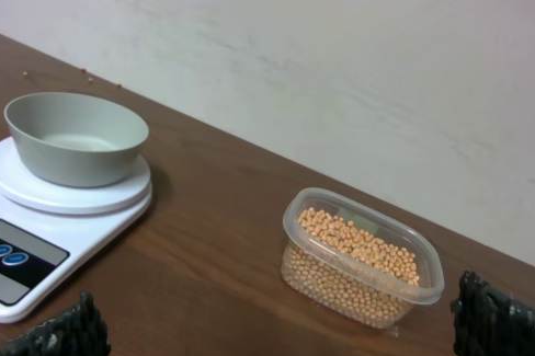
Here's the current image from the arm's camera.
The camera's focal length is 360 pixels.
Query: Tell me the along-axis distance from the gripper's tips to the white scale at (15,228). In centimetres, please.
Result: 16.9 centimetres
Query: what's the forward distance to the bowl at (79,135) from the fingertips along the tool axis
In centimetres, please.
Result: 29.6 centimetres
Query: If you want to line up with the bowl at (79,135), is it a left or a right move?
Result: Left
